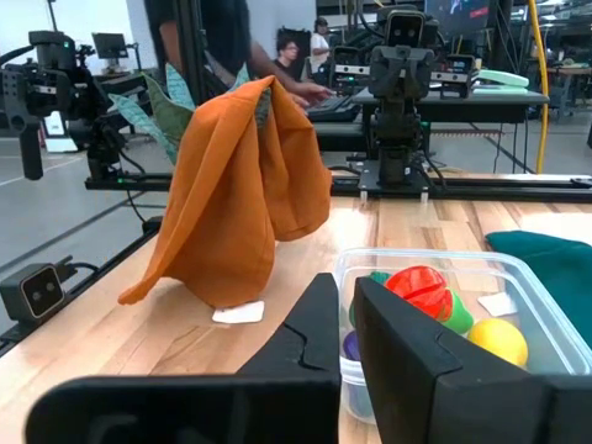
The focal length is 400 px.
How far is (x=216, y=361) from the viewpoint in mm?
350

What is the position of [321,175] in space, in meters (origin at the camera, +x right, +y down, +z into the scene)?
(0.031, -0.056, 0.486)

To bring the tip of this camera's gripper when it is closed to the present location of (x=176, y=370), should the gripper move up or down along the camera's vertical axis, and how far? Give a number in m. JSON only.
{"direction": "down", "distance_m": 0.108}

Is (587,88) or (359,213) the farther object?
(587,88)

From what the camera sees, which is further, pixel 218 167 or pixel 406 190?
pixel 406 190

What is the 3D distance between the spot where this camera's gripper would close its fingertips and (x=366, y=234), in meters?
0.481

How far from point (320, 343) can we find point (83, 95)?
863 mm

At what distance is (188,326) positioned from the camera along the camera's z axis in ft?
1.310

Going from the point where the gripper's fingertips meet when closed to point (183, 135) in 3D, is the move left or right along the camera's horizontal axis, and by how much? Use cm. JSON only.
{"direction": "left", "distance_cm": 12.3}

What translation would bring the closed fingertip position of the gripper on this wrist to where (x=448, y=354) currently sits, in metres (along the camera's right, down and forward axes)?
(0.013, 0.002, -0.044)

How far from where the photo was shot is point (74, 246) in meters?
2.586

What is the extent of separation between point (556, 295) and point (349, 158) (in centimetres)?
72.1

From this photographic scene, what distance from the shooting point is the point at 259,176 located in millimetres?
416

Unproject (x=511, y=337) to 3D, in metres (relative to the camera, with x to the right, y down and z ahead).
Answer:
(0.164, 0.088, 0.301)

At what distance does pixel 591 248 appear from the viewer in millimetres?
440

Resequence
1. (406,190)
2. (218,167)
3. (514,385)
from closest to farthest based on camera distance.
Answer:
1. (514,385)
2. (218,167)
3. (406,190)

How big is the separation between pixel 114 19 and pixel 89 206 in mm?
2334

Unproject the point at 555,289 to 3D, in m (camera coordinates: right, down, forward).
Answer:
(0.274, 0.071, 0.417)

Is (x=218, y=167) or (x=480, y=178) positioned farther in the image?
(x=480, y=178)

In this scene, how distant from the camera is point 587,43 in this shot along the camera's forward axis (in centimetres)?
451.0

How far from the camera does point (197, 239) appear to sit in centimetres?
43.2

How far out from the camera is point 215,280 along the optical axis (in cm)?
44.7

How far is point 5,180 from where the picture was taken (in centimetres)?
419.0

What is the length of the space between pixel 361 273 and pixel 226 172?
166 millimetres

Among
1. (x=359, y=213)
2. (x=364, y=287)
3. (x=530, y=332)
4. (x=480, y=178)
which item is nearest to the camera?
(x=364, y=287)

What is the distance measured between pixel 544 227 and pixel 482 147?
3.842 m

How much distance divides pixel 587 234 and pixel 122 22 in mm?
4981
